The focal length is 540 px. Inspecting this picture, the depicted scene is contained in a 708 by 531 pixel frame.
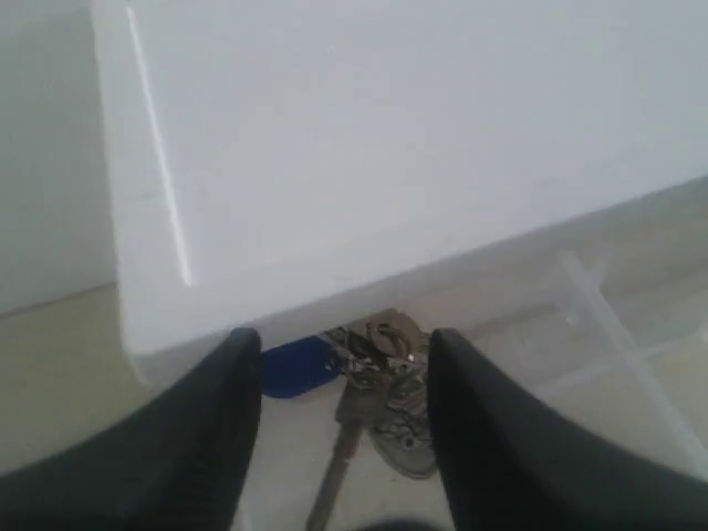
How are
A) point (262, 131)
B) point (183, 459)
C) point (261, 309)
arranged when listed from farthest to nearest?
point (262, 131) > point (261, 309) > point (183, 459)

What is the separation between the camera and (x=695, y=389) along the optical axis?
381 millimetres

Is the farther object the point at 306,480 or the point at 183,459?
the point at 306,480

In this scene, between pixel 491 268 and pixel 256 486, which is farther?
pixel 256 486

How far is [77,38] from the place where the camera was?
13.13 inches

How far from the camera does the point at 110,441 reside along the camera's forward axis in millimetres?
69

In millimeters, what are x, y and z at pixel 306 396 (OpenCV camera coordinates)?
(-21, 71, 249)

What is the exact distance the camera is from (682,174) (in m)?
0.199

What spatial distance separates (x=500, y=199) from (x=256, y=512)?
259 millimetres

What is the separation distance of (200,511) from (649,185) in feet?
0.601

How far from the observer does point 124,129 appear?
0.232 m

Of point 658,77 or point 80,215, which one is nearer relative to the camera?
point 658,77

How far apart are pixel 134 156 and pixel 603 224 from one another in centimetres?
18.1

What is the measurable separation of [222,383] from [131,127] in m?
0.177

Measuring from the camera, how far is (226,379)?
9.0 cm

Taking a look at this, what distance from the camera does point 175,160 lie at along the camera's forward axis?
0.218m

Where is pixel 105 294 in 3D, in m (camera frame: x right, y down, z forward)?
(-0.212, 0.046, 0.473)

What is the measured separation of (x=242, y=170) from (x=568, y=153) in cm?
12.5

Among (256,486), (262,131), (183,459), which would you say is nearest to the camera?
(183,459)

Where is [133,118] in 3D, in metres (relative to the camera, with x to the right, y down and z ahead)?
(-0.095, -0.053, 0.239)

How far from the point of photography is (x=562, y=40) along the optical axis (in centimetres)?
27.0

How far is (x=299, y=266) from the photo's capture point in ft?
0.580

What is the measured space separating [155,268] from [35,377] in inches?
12.48
